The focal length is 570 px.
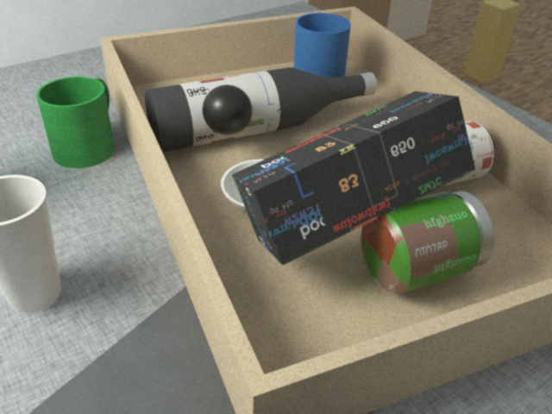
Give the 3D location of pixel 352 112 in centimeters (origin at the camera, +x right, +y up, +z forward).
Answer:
(10.6, 13.1, 78.6)

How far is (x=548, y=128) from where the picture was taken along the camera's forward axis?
774 millimetres

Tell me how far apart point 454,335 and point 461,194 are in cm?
15.8

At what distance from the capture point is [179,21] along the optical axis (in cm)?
100.5

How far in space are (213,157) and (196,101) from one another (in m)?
0.07

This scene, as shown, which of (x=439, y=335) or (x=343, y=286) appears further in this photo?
(x=343, y=286)

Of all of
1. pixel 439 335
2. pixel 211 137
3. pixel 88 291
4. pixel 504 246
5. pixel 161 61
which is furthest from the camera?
pixel 161 61

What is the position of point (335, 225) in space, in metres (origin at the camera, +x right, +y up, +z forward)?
(0.050, -0.016, 0.476)

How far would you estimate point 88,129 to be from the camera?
64.6 cm

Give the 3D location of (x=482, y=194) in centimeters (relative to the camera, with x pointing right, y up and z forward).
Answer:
(23.6, 1.4, 64.7)

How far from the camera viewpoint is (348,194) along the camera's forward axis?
473mm

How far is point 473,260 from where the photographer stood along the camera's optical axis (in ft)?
1.65

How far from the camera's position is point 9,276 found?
46.4 centimetres

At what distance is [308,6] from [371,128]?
2.335 feet

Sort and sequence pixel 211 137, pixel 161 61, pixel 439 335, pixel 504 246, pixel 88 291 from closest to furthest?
1. pixel 439 335
2. pixel 88 291
3. pixel 504 246
4. pixel 211 137
5. pixel 161 61

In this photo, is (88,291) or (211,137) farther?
(211,137)

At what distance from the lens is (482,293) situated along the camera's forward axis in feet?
1.73

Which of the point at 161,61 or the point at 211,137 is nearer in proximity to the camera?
the point at 211,137

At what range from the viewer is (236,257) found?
0.56 m

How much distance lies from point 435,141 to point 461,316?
0.16 m

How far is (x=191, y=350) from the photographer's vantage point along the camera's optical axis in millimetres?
472

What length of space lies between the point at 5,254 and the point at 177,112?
10.64 inches

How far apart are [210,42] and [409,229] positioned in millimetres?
491
